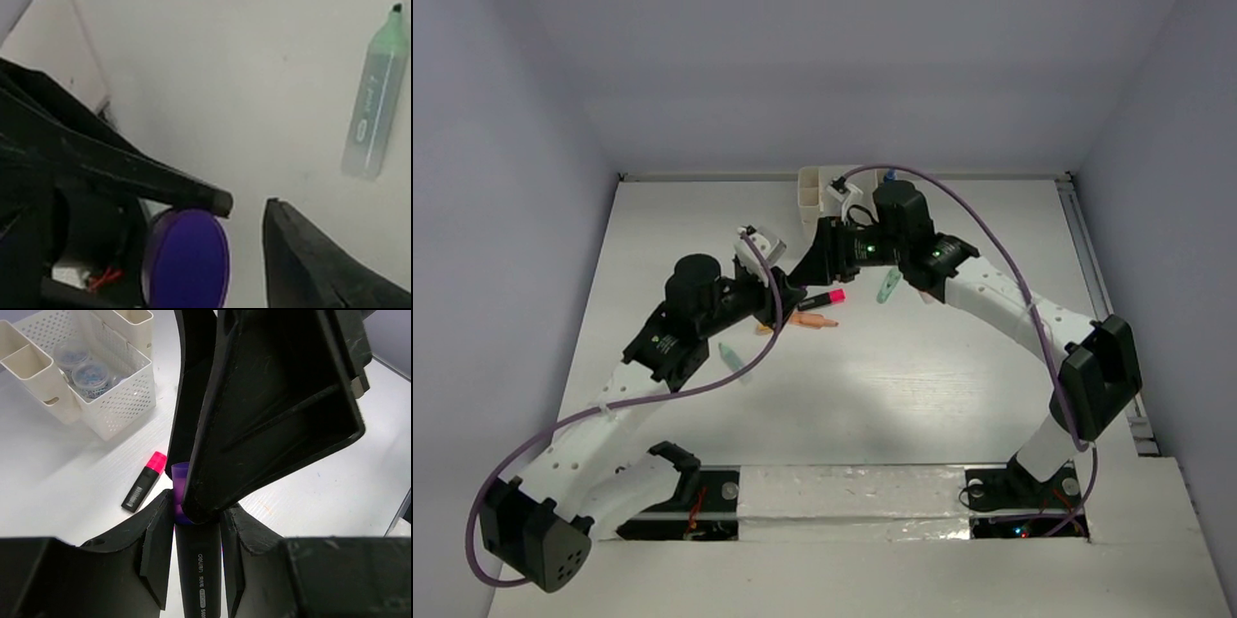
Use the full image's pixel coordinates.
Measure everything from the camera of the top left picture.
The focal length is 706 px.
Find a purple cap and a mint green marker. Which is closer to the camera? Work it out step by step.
Purple cap: at (189, 275), depth ≈ 15.8 cm
Mint green marker: at (376, 98), depth ≈ 39.9 cm
Comparison: 15.8 < 39.9
Closer to the camera: purple cap
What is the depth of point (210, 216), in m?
0.161
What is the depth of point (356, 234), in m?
0.406
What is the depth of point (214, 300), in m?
0.161
